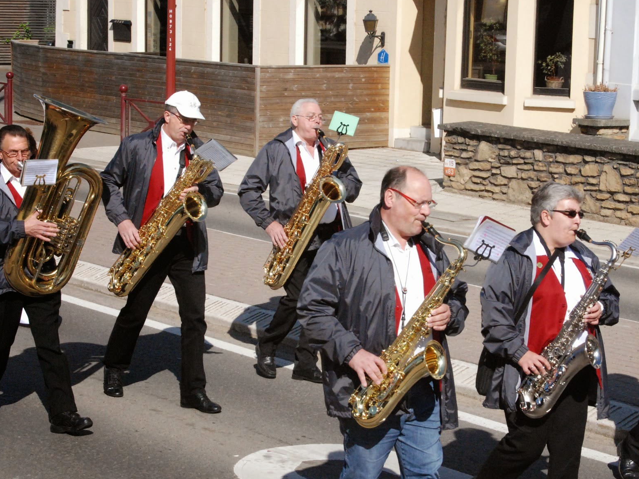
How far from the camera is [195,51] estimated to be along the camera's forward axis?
25.4 metres

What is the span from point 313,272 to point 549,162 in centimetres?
1065

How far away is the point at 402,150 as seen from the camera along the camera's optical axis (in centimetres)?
2080

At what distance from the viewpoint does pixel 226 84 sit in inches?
781

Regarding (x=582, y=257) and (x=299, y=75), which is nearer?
(x=582, y=257)

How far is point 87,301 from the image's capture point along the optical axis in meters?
9.52

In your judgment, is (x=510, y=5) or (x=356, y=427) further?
(x=510, y=5)

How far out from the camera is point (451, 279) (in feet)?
14.6

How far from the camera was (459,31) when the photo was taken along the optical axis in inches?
746

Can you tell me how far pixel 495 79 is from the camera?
743 inches

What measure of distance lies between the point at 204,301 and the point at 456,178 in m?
9.22

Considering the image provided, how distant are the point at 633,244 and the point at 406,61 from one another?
16.3 meters

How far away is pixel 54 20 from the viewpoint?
4374cm

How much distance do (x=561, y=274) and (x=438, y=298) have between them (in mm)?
814

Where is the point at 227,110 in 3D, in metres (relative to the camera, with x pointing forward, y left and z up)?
(19.95, 1.76, 2.48)

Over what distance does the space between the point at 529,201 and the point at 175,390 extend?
8.80 metres

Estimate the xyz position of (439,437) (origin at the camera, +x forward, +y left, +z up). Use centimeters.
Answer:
(466, -54, -90)

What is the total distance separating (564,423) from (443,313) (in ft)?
3.21

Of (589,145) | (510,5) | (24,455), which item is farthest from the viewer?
(510,5)

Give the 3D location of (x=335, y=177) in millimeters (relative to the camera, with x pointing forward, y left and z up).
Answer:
(6958, -108, 418)

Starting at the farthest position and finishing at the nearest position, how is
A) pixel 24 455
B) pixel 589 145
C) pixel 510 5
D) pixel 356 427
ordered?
pixel 510 5 > pixel 589 145 > pixel 24 455 > pixel 356 427

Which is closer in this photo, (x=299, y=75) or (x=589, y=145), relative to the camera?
(x=589, y=145)

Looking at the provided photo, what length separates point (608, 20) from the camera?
17036 mm
